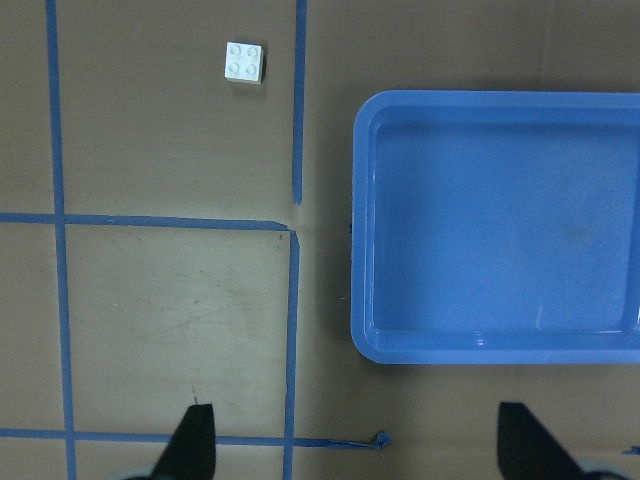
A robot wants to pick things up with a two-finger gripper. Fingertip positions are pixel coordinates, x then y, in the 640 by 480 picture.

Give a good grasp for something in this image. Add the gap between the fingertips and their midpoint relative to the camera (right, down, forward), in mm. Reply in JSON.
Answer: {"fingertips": [[217, 61], [273, 69]], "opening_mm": 55, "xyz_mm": [-74, -170, 447]}

